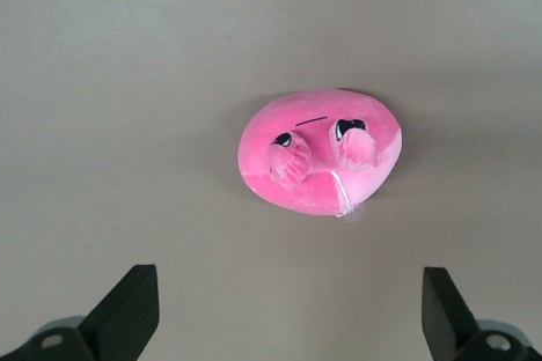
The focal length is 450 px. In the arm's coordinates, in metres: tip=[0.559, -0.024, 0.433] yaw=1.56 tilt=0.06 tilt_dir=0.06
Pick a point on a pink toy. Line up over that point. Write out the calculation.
Pink toy: pixel (319, 150)
Where the gripper would land: (306, 145)
Gap right in the image ≈ 0.012 m
Gap up in the image ≈ -0.008 m
Image right, in the arm's axes = (cos(yaw), sin(yaw)) = (cos(1.56), sin(1.56)) = (0.011, 1.000)
Image up, in the arm's axes = (-sin(yaw), cos(yaw)) = (-1.000, 0.011)
Move = gap right · image right + gap up · image up = 0.012 · (0.011, 1.000) + (-0.008) · (-1.000, 0.011) = (0.008, 0.012) m
Target = tip + move = (0.559, -0.024) + (0.008, 0.012) = (0.567, -0.012) m
Length of the move = √(0.008² + 0.012²) = 0.014 m
Already lined up (within 0.02 m)? 0.014 < 0.02, so yes
